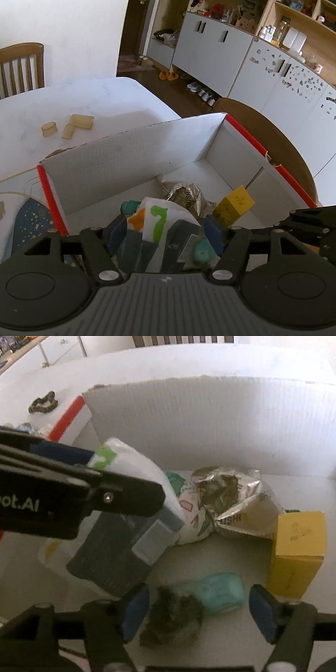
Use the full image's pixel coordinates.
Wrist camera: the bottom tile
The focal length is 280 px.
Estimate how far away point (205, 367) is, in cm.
44.7
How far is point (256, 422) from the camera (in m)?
0.238
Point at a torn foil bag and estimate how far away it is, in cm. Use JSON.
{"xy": [229, 491], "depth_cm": 21.2}
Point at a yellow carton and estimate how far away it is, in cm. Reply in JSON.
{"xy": [298, 550], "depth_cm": 15.7}
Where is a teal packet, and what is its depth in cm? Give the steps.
Position in the image: (219, 593)
Opposite edges: (204, 576), (215, 615)
Size in the image = sqrt((215 - 204)**2 + (615 - 576)**2) = 41 px
Actual size ~ 3.1 cm
Distance from the camera = focal length * actual size / size in the image = 280 * 3.1 / 41 = 21.2 cm
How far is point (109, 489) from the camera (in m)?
0.114
